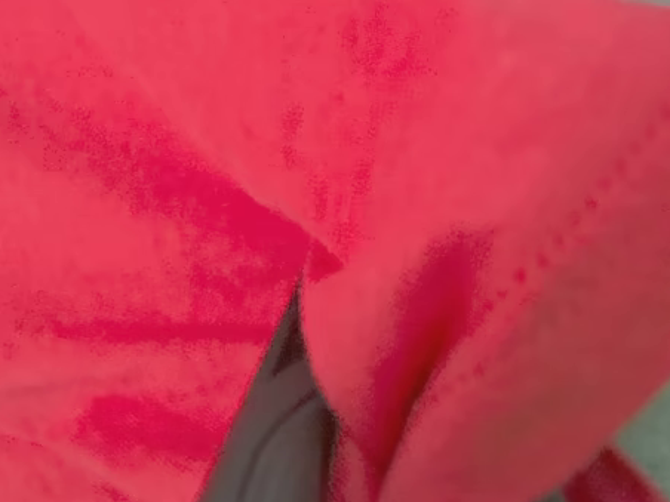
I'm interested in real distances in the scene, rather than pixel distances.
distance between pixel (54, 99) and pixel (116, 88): 14mm
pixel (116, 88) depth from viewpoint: 123mm
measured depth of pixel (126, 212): 128mm
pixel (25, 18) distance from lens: 127mm
